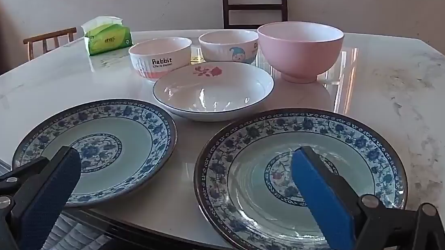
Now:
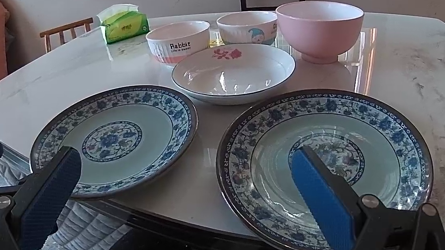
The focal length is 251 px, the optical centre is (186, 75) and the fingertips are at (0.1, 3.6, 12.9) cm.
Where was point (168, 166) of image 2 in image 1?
[147, 178]
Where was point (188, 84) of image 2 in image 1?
[169, 100]
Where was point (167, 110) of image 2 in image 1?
[147, 124]
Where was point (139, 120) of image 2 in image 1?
[119, 133]
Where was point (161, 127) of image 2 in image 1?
[141, 141]
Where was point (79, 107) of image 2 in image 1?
[61, 118]
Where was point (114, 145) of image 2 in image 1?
[94, 157]
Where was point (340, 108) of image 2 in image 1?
[316, 127]
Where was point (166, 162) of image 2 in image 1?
[146, 175]
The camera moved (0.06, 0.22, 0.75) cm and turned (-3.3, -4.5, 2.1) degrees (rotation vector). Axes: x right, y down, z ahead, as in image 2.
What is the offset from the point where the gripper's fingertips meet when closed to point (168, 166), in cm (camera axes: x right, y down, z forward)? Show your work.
Match in image 1: (147, 178)
Lens distortion: small
Without the rotation = (147, 178) rotated by (3.3, 4.5, -2.1) degrees = (171, 162)
Disparity in y = 162 - 166 = -4 px, too small to triangulate
Depth: about 19.7 cm
Right of the camera: about -1.5 cm
Down from the camera: about 7.5 cm
From the fingertips = (right, down, depth) - fingertips = (-1.5, 7.5, 19.7) - (0.1, 3.6, 12.9) = (-1.6, 3.9, 6.8) cm
Between the fingers? no
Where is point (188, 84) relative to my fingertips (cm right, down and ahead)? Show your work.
Match in image 1: (169, 100)
Lens distortion: small
Without the rotation = (169, 100) rotated by (3.3, 4.5, -2.1) degrees = (189, 86)
Disparity in y = 86 - 84 = 2 px, too small to triangulate
Depth: about 35.3 cm
Right of the camera = (x - centre x) * depth / focal length = (188 - 186) * 35.3 / 251 = 0.3 cm
Down from the camera = (y - centre y) * depth / focal length = (84 - 75) * 35.3 / 251 = 1.3 cm
From the fingertips = (right, down, depth) - fingertips = (0.3, 1.3, 35.3) - (0.1, 3.6, 12.9) = (0.2, -2.3, 22.4) cm
Between the fingers? no
